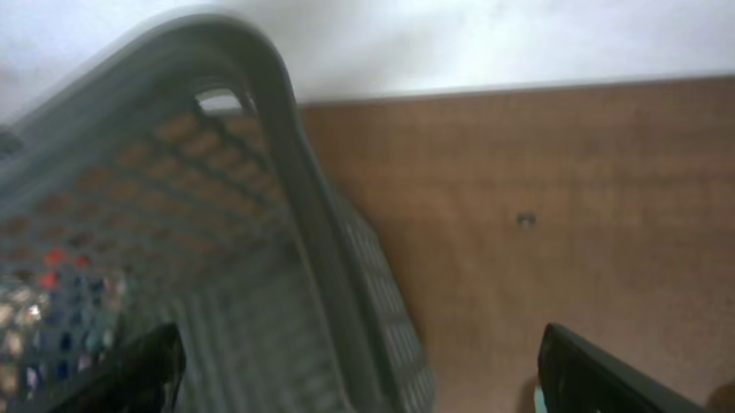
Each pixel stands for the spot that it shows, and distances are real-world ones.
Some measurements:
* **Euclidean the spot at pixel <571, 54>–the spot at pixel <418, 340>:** 312 mm
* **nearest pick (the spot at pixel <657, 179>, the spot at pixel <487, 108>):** The spot at pixel <657, 179>
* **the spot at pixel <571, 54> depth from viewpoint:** 344 mm
